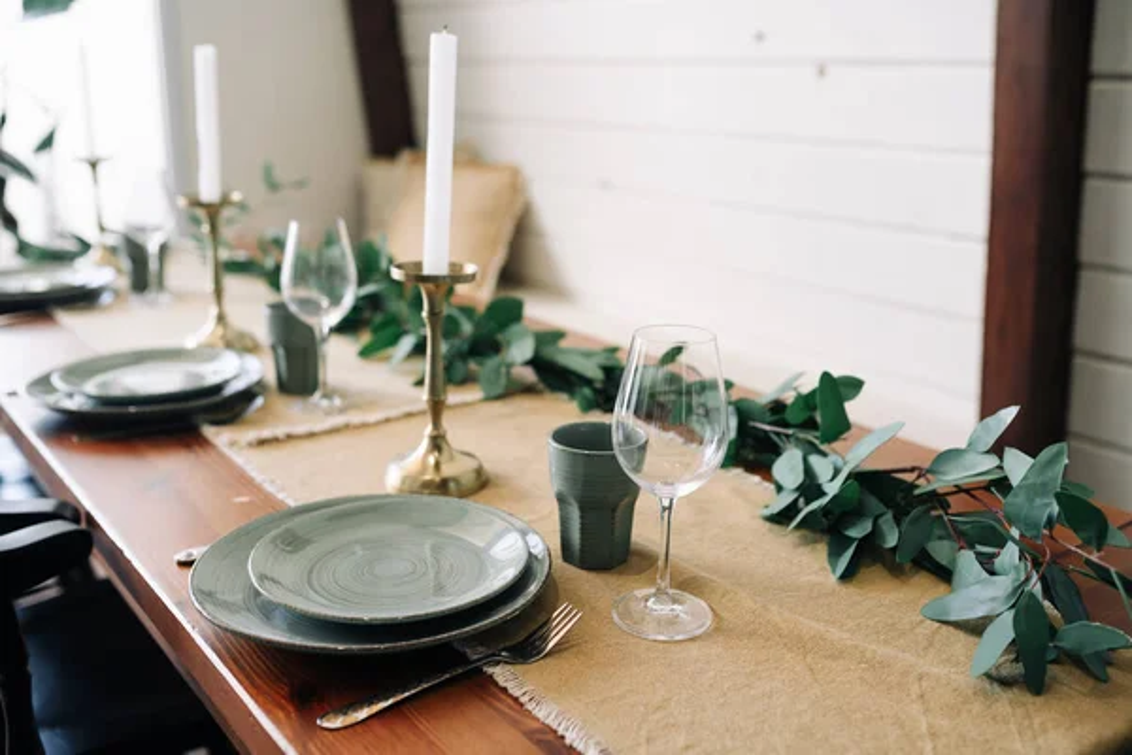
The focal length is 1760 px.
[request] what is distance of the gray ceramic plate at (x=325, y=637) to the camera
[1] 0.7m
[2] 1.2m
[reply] 2
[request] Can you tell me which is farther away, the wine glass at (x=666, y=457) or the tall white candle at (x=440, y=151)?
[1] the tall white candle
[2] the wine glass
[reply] 1
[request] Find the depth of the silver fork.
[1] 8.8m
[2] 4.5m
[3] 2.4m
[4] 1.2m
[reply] 4
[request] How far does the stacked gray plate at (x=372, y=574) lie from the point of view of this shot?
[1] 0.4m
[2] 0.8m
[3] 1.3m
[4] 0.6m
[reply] 3
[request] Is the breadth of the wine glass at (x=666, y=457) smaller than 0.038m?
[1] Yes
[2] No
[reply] 2
